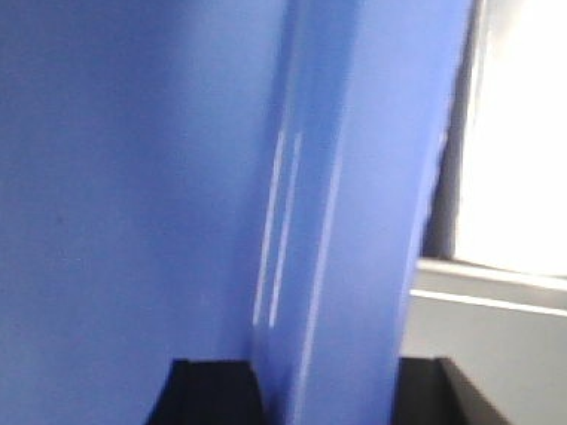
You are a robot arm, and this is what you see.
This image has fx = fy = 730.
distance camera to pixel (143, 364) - 17.7 centimeters
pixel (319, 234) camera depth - 8.9 centimeters
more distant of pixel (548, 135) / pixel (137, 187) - Pixel (548, 135)
